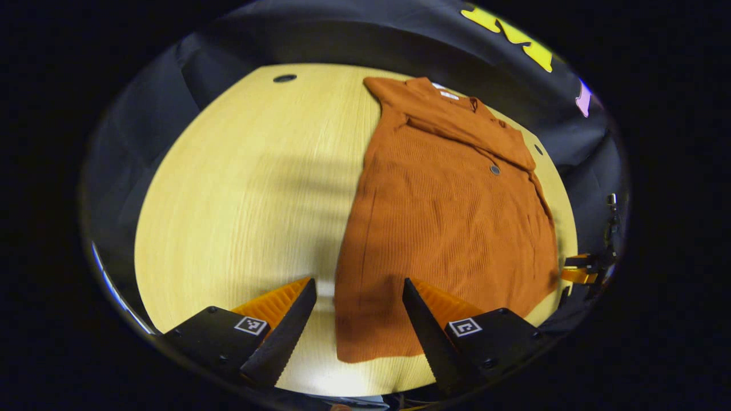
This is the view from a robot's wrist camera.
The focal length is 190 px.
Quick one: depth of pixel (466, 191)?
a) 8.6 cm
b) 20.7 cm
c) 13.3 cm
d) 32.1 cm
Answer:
b)
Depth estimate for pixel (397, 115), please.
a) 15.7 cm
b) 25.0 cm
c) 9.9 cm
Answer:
b)
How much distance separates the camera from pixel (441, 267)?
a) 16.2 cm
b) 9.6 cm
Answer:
a)
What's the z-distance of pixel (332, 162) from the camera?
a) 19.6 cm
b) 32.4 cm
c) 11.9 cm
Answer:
a)
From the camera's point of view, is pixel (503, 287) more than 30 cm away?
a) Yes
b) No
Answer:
b)
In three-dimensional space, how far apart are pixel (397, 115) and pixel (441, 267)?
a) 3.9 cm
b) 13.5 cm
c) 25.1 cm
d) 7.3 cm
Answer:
c)
